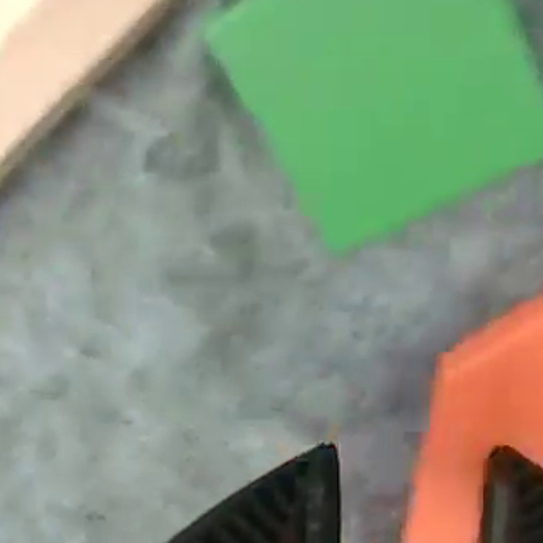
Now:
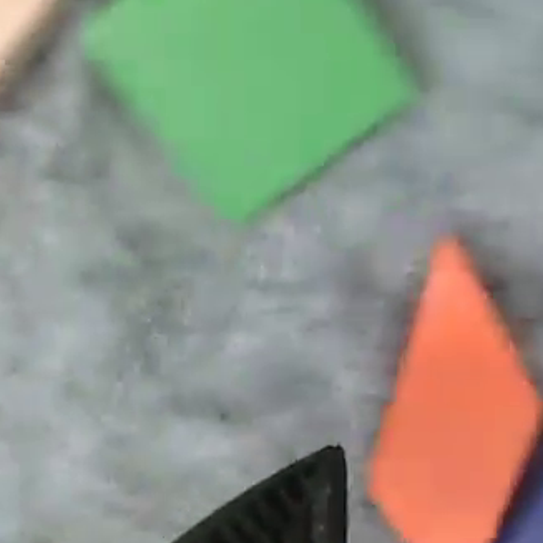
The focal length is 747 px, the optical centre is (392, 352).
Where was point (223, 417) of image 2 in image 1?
[294, 432]
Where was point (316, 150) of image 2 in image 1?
[443, 191]
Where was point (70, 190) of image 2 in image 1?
[169, 182]
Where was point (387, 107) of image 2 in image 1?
[533, 156]
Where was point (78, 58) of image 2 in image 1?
[193, 47]
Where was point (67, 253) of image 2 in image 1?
[157, 246]
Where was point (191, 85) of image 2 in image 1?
[316, 102]
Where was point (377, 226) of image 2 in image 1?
[493, 270]
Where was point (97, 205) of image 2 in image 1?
[195, 202]
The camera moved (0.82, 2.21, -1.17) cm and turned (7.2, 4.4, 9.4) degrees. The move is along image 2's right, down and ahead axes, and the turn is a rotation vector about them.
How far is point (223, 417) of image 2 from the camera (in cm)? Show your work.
In image 1: (294, 432)
Lens distortion: small
Corrected for the turn = (294, 432) rotated by (-7.2, -4.4, -9.4) degrees = (255, 550)
Disparity in y = 550 - 417 = 133 px
Pixels from centre = 550 - 352 = 198 px
Depth = (focal length × move down - pixels from centre × move ahead) / disparity = (747 × 2.21 - 198 × (-1.17)) / 133 = (1650.87 - (-231.66)) / 133 = 1882.53 / 133 = 14.2 cm
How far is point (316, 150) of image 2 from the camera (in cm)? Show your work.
In image 1: (443, 191)
Lens distortion: small
Corrected for the turn = (443, 191) rotated by (-7.2, -4.4, -9.4) degrees = (366, 286)
Disparity in y = 286 - 150 = 136 px
Pixels from centre = 286 - 352 = -66 px
Depth = (focal length × move down - pixels from centre × move ahead) / disparity = (747 × 2.21 - (-66) × (-1.17)) / 136 = (1650.87 - 77.22) / 136 = 1573.65 / 136 = 11.6 cm
